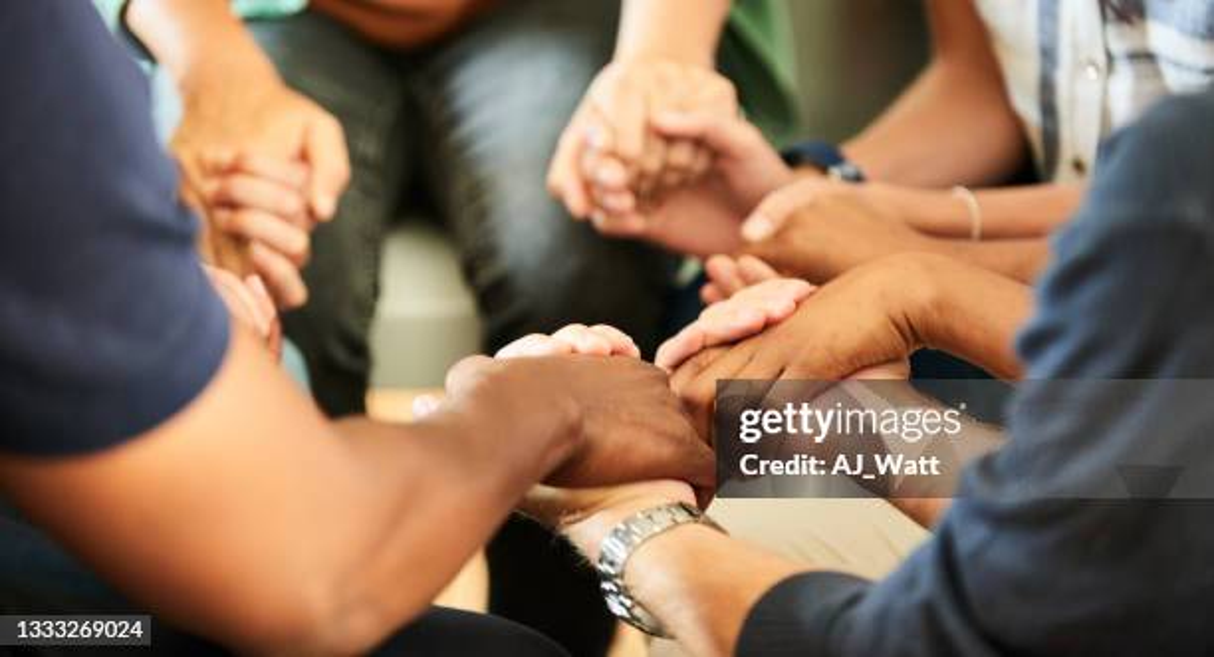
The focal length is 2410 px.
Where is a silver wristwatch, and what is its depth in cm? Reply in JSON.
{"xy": [625, 550], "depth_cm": 126.0}
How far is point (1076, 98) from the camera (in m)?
1.624
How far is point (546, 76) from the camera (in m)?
1.728
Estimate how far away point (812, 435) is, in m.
1.295
